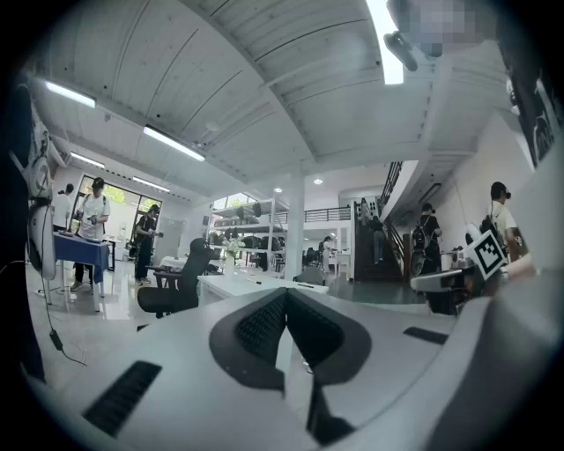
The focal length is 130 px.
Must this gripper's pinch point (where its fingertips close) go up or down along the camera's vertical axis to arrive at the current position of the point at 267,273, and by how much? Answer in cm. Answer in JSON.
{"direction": "down", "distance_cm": 68.7}

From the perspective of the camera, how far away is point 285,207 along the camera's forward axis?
2.518 metres

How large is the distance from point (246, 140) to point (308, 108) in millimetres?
1225

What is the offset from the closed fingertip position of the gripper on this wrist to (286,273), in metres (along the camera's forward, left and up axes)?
(2.099, -0.031, -0.786)

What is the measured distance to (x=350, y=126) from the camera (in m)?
1.677

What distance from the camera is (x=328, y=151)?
2329 millimetres

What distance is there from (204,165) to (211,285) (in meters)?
3.107

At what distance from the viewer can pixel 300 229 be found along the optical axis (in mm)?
2390

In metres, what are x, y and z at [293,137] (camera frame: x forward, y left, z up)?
(2.061, -0.145, 1.506)

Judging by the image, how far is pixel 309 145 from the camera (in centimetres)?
207.5

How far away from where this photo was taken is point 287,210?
8.795 feet

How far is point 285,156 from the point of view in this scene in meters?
2.554

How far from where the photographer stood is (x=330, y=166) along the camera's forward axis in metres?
2.363

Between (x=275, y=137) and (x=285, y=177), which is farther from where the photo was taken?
(x=285, y=177)

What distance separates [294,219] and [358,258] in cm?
260.4

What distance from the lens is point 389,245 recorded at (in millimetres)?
4013

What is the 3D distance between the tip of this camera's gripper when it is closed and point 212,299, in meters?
1.029

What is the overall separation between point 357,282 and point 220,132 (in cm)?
479.3

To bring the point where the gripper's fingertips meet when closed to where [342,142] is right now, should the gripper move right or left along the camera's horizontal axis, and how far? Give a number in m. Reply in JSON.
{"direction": "right", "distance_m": 1.015}

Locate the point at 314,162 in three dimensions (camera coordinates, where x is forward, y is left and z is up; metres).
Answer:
(2.434, -0.578, 1.222)

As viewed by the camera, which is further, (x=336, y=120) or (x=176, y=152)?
(x=176, y=152)

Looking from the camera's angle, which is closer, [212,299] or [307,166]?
[212,299]

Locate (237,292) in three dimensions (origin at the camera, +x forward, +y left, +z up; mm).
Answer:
(662, 258, -375)

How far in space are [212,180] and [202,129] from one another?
6.099 ft

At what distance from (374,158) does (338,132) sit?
0.792 metres

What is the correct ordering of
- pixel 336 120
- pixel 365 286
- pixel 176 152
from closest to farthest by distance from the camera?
pixel 336 120 → pixel 176 152 → pixel 365 286

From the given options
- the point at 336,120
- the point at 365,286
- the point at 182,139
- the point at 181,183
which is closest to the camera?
the point at 336,120
